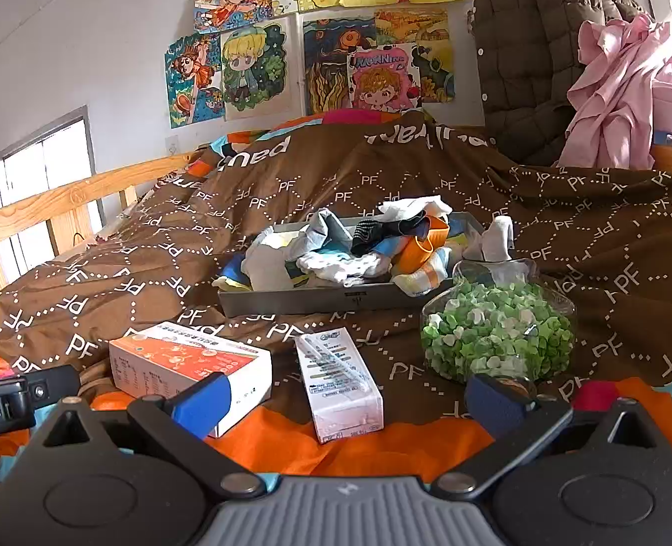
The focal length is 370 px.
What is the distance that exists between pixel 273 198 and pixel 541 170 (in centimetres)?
52.9

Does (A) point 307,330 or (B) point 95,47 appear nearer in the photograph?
(A) point 307,330

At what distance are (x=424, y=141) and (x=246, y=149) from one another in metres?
0.46

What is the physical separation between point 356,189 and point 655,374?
2.084 feet

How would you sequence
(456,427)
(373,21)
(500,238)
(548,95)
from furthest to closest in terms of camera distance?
(373,21) → (548,95) → (500,238) → (456,427)

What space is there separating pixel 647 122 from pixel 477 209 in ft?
1.21

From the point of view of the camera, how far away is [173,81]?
1246 millimetres

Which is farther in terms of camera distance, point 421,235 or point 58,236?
point 58,236

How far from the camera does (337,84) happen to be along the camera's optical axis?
1194mm

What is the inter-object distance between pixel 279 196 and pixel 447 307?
50.8 cm

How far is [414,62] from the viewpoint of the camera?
3.696 ft

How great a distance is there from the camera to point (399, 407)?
11.25 inches

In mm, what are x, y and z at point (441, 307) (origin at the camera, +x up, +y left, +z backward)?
(-31, -95, -322)

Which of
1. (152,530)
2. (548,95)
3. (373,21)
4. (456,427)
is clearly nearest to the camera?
(152,530)

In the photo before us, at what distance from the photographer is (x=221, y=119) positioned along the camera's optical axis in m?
1.29

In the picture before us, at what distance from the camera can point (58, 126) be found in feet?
4.48

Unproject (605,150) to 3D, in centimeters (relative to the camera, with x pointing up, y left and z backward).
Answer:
(21.2, -44.7, -47.2)

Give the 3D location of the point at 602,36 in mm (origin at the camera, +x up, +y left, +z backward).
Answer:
(468, -507, -459)

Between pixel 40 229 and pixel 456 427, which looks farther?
pixel 40 229

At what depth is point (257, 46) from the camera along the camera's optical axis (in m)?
1.17

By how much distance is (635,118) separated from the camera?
0.41 metres

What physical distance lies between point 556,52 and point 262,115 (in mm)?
1010

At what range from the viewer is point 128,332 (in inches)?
15.22
